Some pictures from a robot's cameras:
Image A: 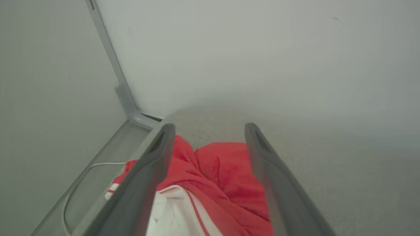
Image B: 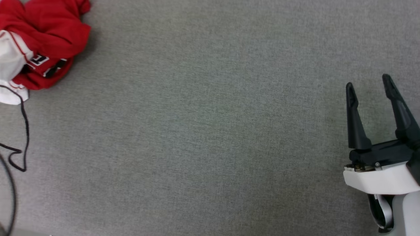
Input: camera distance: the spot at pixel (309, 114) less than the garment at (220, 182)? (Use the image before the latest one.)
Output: no
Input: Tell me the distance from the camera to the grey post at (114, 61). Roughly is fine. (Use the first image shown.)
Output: approx. 62 centimeters
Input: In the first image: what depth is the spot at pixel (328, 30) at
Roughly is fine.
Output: approx. 34 centimeters
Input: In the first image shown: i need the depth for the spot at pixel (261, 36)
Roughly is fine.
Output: approx. 41 centimeters
